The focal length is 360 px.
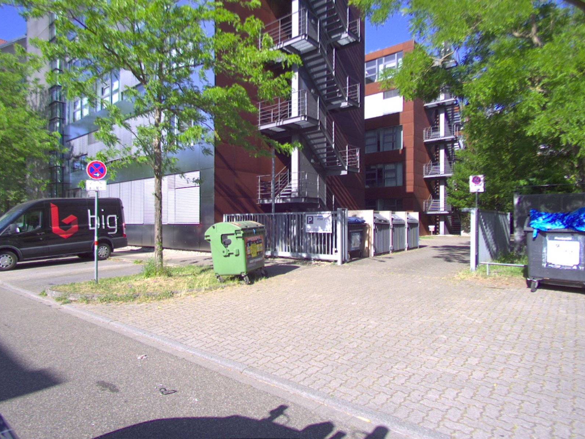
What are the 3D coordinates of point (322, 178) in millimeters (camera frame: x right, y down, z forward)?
(1288, -1731, 16019)

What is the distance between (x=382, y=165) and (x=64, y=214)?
27.9 m

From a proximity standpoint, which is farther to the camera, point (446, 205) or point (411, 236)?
point (446, 205)

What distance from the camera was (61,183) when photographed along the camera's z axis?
24.0 meters

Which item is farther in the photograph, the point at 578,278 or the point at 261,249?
the point at 261,249

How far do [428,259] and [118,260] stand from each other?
1153 cm

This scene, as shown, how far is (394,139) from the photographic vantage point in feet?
114

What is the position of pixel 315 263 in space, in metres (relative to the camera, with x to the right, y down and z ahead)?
(0.74, 1.39, 11.84)

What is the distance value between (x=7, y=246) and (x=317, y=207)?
11.5 metres

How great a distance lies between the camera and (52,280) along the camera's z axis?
9.70 meters

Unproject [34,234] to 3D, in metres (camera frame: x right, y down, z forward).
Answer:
(-9.06, 0.51, 12.19)

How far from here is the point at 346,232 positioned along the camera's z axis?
37.6 ft

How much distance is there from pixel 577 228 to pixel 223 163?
1154cm

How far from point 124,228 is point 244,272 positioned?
9.28m

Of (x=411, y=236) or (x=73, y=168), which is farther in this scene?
(x=73, y=168)

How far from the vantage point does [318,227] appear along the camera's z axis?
469 inches

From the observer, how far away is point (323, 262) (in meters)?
12.0

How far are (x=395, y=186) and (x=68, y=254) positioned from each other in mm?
27985

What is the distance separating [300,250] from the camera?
15.0 m

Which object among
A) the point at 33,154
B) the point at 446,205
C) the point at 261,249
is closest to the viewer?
the point at 261,249

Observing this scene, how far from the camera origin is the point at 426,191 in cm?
3584

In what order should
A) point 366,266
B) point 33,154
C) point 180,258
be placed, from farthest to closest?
point 33,154 > point 180,258 > point 366,266

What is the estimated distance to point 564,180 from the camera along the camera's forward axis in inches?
576
